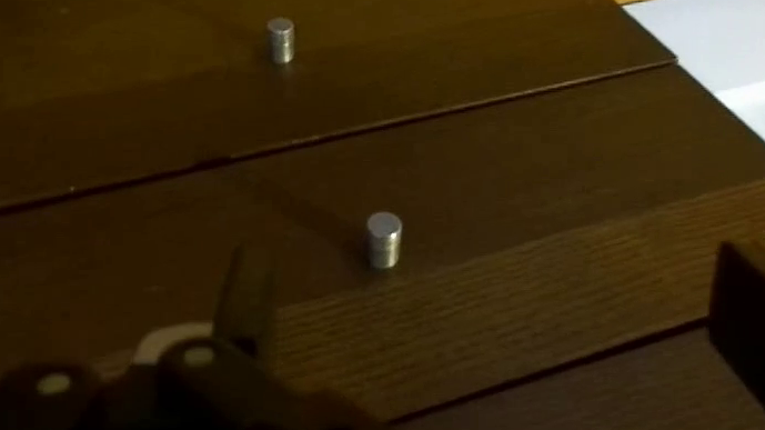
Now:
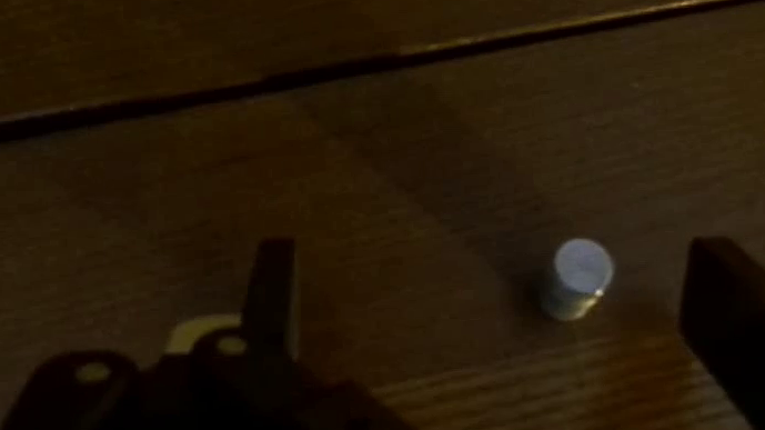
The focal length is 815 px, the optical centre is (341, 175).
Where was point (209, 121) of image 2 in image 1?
[158, 188]
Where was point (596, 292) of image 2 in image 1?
[391, 237]
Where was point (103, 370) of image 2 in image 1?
on the gripper
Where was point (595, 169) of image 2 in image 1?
[397, 193]
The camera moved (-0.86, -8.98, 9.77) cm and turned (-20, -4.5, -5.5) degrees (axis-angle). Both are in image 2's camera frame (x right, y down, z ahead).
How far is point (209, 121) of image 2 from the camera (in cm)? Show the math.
Same point in image 1: (158, 188)
Lens distortion: small
Without the rotation = (158, 188) rotated by (20, 4.5, 5.5) degrees = (229, -121)
Parallax in y = -121 - 121 = -242 px
Pixels from centre = -121 - 175 = -296 px
Depth = (focal length · move down - pixels from centre · move ahead) / parallax = (815 · (-8.98) - (-296) · 9.77) / (-242) = (-7318.7 - (-2891.92)) / (-242) = -4426.78 / (-242) = 18.3 cm
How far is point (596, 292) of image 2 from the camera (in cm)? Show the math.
Same point in image 1: (391, 237)
Lens distortion: small
Without the rotation = (391, 237) rotated by (20, 4.5, 5.5) degrees = (467, -46)
Parallax in y = -46 - 292 = -338 px
Pixels from centre = -46 - 175 = -221 px
Depth = (focal length · move down - pixels from centre · move ahead) / parallax = (815 · (-8.98) - (-221) · 9.77) / (-338) = (-7318.7 - (-2159.17)) / (-338) = -5159.53 / (-338) = 15.3 cm
